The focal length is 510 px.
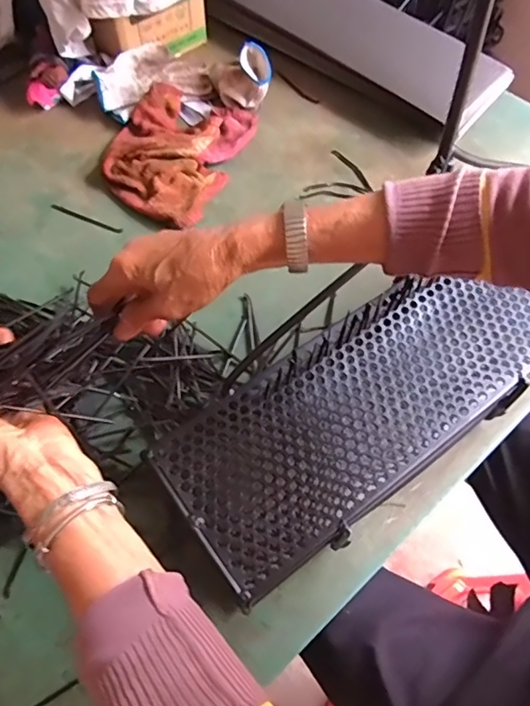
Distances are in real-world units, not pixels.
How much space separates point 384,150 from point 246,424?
489 mm

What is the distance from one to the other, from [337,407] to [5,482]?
0.26 m

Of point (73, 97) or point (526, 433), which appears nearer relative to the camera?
point (526, 433)

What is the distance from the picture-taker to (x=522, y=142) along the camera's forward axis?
738 mm

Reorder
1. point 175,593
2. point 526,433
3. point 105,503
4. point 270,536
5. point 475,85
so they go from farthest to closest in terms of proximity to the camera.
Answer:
point 475,85 > point 526,433 > point 270,536 > point 105,503 > point 175,593

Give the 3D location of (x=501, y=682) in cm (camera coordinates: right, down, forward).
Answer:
(20.5, 28.6, 43.9)

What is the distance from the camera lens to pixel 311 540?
1.287 ft

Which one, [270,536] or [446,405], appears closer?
[270,536]

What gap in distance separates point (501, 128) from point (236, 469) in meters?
0.67

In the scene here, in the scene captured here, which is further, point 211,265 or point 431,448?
point 431,448

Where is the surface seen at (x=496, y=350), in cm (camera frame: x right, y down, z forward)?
(21.3, -0.2, 46.7)

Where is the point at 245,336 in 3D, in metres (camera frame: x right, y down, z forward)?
(-0.022, -0.018, 0.571)

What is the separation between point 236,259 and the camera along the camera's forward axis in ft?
1.16

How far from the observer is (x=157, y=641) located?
0.27 metres

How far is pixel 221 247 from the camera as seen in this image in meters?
0.35

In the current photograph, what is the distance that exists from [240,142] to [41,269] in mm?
330

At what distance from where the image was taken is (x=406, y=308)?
0.49 m

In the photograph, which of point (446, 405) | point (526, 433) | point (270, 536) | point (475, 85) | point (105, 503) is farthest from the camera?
point (475, 85)

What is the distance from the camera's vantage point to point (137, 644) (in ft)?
0.87

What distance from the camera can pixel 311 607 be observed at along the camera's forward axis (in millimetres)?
434

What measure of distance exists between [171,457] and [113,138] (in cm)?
52.7

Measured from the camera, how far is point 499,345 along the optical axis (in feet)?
1.54

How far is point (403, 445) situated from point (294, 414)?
0.309 ft
